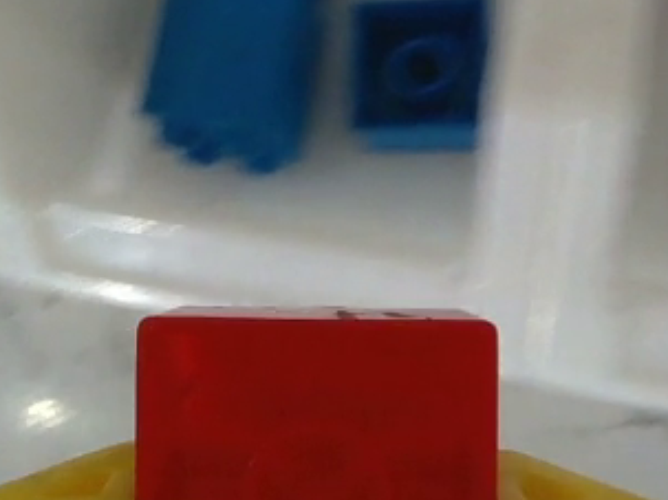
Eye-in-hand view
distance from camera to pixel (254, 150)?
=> Around 20.1 centimeters.
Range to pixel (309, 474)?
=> Around 7.1 centimeters.
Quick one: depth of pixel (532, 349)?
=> Around 16.4 centimeters.
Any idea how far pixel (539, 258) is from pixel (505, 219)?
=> Around 0.9 centimeters.
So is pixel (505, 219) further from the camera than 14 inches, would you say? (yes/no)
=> No.
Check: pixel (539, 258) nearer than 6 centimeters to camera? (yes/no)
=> No.
